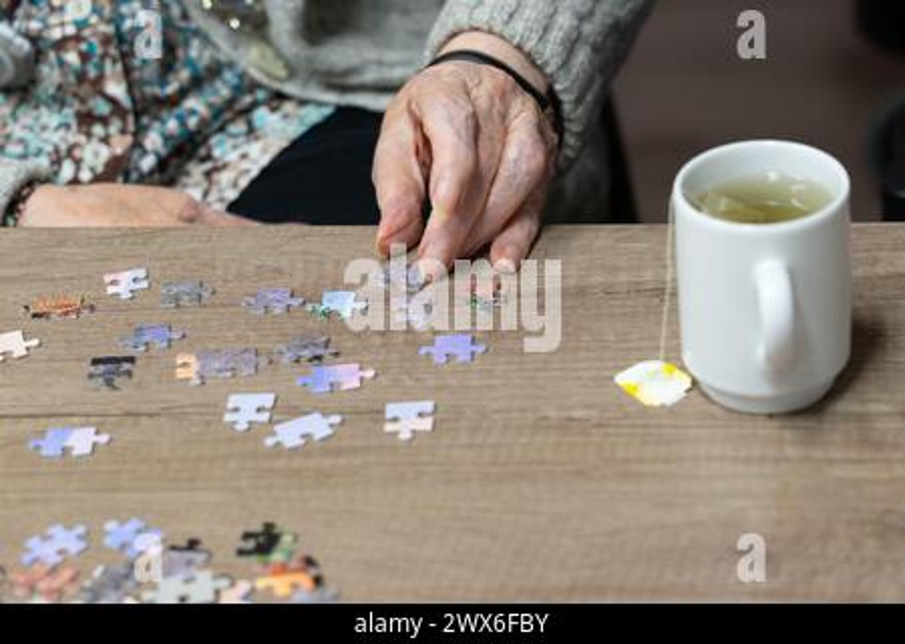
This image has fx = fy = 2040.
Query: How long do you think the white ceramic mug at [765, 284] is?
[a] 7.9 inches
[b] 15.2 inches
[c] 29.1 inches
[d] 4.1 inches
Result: [d] 4.1 inches
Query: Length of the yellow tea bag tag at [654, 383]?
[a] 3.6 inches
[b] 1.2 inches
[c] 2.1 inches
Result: [b] 1.2 inches
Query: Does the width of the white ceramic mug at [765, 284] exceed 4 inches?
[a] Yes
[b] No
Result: [b] No
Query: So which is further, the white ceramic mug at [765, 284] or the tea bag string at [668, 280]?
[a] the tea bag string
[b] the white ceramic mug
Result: [a] the tea bag string
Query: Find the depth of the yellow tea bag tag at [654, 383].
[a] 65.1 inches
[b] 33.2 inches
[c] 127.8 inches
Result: [b] 33.2 inches
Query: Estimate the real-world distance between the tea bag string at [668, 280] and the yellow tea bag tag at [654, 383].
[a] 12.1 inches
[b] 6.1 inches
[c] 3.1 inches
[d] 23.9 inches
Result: [c] 3.1 inches
